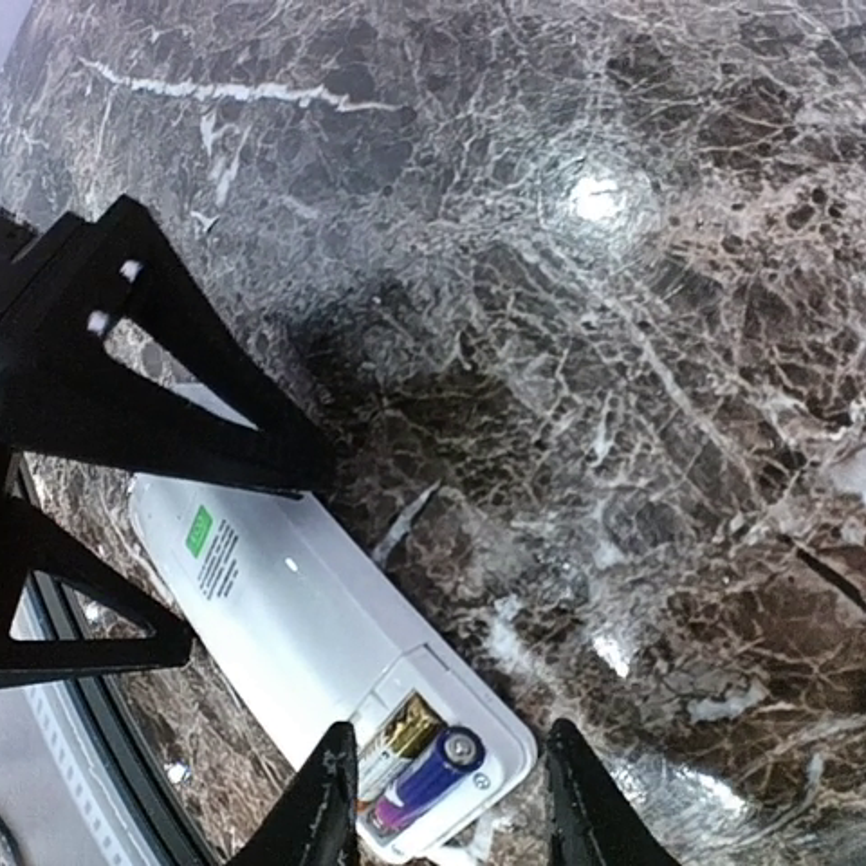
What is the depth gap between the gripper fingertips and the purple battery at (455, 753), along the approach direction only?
About 1.5 centimeters

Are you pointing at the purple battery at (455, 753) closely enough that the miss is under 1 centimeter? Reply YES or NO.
NO

